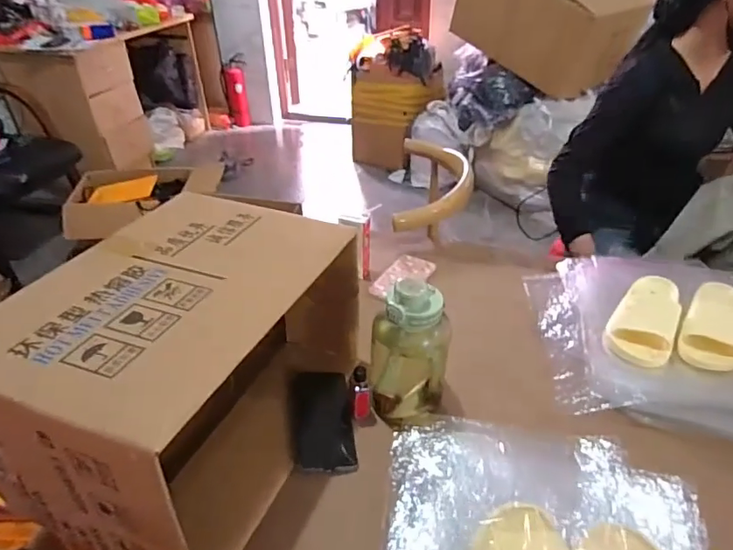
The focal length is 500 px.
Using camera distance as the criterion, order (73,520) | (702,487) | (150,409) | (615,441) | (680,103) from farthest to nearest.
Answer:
1. (680,103)
2. (615,441)
3. (702,487)
4. (73,520)
5. (150,409)

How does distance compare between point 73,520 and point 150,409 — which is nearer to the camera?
point 150,409

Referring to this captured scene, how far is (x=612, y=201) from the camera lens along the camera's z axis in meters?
1.315

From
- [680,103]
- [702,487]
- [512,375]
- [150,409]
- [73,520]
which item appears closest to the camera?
[150,409]

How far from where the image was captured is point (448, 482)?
23.99 inches

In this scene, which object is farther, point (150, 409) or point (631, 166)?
point (631, 166)

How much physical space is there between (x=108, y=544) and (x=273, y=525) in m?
0.174

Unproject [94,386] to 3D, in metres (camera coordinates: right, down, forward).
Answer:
(-0.244, 0.102, 0.461)

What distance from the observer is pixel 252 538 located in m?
0.585

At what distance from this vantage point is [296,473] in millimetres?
658

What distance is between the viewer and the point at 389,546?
558mm

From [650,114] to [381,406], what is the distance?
3.314 feet

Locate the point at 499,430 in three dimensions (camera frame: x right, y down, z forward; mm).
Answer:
(183, 215, 669)

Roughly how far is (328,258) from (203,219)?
0.205 meters

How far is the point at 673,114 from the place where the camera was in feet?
3.975

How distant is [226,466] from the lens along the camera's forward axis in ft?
2.116

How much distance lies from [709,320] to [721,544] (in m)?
0.388

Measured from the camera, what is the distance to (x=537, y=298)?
3.234 ft

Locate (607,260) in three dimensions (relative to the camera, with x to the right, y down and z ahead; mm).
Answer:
(517, -30, 1055)

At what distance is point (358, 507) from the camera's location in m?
0.577

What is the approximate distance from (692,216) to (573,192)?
289 millimetres

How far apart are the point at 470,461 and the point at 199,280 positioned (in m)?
0.403

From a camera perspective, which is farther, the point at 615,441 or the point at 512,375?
the point at 512,375
